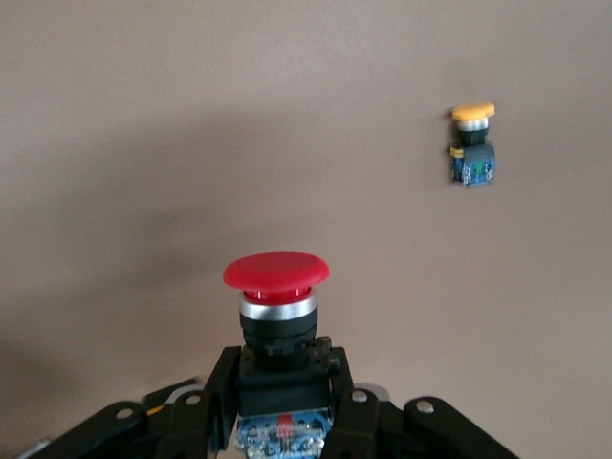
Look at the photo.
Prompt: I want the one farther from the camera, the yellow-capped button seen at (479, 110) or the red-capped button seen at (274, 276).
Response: the yellow-capped button

